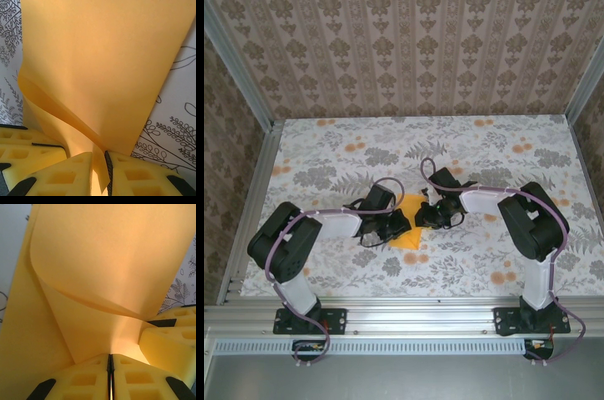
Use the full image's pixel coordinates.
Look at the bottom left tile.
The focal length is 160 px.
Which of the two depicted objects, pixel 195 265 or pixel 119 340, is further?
pixel 195 265

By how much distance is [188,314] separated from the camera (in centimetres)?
10.8

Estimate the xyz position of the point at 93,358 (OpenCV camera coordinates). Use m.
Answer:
(-0.002, 0.029, 0.082)

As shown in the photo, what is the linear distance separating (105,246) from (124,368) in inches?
2.12

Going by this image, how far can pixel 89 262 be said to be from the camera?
2.59 inches

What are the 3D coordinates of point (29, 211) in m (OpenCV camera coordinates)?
(-0.021, -0.028, 0.050)

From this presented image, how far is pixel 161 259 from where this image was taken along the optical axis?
92 millimetres

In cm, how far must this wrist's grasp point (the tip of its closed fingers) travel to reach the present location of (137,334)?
2.3

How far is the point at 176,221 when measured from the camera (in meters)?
0.089

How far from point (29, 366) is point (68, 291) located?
0.035 meters

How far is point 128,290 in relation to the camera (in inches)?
3.34

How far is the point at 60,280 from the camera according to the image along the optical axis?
0.062 meters

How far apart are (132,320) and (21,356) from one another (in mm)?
60

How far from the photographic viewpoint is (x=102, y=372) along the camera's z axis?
0.068 meters

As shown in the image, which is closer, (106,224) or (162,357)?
(106,224)

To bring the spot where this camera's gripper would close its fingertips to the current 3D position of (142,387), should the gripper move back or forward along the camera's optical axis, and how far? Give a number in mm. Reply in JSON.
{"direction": "back", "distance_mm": 37}

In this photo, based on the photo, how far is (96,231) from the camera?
6.3 cm

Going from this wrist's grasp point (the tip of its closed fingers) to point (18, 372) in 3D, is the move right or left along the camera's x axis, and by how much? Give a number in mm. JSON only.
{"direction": "left", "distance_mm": 39}

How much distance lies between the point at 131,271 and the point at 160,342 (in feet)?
0.139

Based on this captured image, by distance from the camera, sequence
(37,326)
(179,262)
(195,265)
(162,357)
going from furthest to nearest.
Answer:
(195,265) > (179,262) > (162,357) > (37,326)

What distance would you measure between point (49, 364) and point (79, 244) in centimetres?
5.3

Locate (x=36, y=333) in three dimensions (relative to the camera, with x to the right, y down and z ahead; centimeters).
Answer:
(-2.4, 1.2, 6.4)

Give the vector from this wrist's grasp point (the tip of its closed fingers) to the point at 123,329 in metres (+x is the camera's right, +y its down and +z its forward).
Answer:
(0.007, -0.018, -0.003)

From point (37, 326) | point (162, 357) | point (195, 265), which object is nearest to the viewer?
point (37, 326)

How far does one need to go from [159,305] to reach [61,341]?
7.6 centimetres

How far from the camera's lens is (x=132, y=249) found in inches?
3.00

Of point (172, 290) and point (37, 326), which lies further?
point (172, 290)
